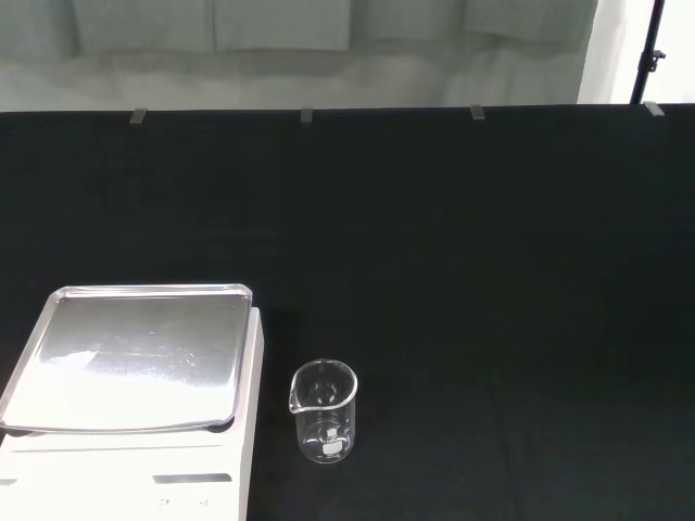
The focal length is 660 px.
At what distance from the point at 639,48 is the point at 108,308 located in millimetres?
951

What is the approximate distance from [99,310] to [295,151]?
0.438 metres

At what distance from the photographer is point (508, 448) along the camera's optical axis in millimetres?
576

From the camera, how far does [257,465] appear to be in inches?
22.06

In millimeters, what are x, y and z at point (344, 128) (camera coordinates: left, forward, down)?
(9, 1005, -202)

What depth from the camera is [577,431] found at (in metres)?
0.591

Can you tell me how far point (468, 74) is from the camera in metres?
1.110

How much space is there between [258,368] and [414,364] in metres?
0.150

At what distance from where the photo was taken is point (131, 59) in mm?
1117

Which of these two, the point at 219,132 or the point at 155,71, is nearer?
the point at 219,132

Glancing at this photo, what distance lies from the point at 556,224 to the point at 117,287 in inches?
20.45

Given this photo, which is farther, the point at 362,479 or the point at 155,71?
the point at 155,71

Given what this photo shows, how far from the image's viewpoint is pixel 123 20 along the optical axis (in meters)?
1.080

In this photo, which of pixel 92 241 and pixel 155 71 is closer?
pixel 92 241

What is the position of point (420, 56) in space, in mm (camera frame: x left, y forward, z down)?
(-115, 1095, -337)

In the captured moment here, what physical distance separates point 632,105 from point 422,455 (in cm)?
76.0

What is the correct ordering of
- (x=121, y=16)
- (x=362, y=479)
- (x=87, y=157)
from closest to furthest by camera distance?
(x=362, y=479) < (x=87, y=157) < (x=121, y=16)

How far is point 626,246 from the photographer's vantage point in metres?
0.792

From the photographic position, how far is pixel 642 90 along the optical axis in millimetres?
1134

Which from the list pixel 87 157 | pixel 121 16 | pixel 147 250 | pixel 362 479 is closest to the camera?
pixel 362 479

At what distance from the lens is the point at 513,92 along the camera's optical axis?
3.689 ft

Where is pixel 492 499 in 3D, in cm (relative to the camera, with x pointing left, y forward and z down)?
(-11.4, 54.0, 19.3)

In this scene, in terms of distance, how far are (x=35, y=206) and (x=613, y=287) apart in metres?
0.702
